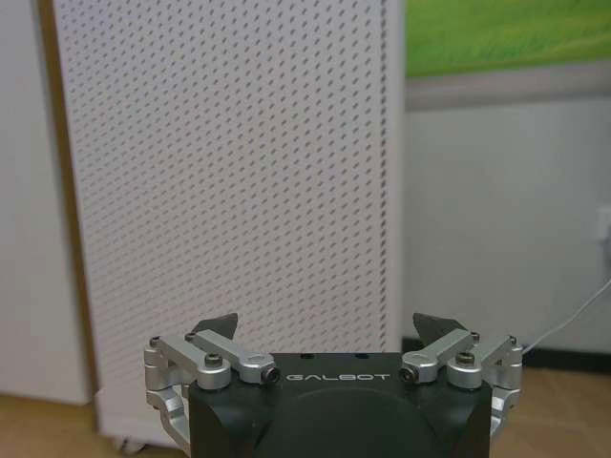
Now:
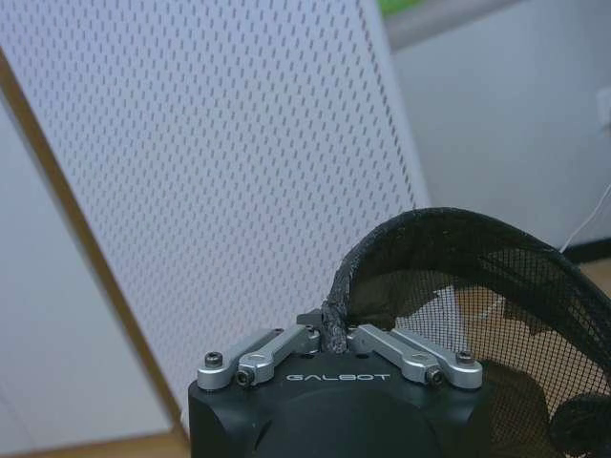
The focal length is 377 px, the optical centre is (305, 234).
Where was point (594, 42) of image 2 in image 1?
out of view
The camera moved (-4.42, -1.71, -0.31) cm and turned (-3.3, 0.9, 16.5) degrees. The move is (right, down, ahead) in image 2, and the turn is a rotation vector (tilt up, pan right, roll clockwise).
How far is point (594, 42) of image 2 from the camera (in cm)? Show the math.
Match in image 1: out of view, so can't triangulate
Depth ≈ 86.3 cm
